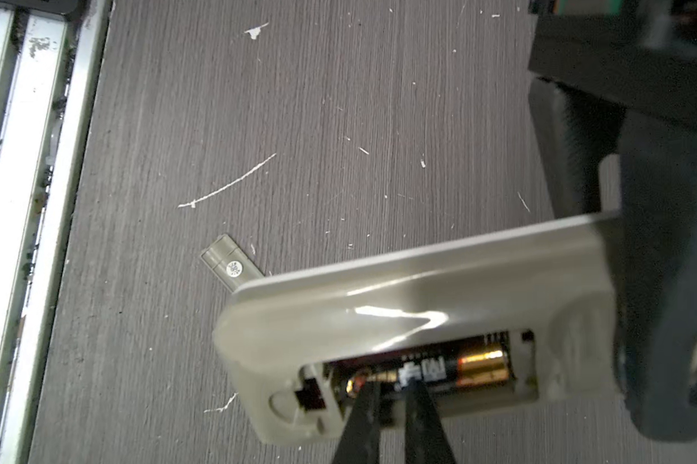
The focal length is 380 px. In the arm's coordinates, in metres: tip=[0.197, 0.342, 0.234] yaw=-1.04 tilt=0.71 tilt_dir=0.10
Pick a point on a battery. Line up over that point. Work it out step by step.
Battery: pixel (470, 363)
Going straight down, the gripper lands at: (389, 399)
Offset right in the image ≈ 0.019 m
Offset up in the image ≈ 0.009 m
Image right, in the arm's axes = (cos(yaw), sin(yaw)) = (cos(-1.04), sin(-1.04)) = (0.506, -0.862)
Image up, in the arm's axes = (-sin(yaw), cos(yaw)) = (0.862, 0.506)
Move = offset right × image right + offset up × image up = 0.019 × (0.506, -0.862) + 0.009 × (0.862, 0.506) = (0.017, -0.012) m
Target = tip + move = (0.197, 0.342) + (0.017, -0.012) = (0.214, 0.330) m
Length of the move = √(0.017² + (-0.012)²) = 0.021 m
Lined up before moving (within 0.02 m)? 0.021 ≥ 0.02, so no
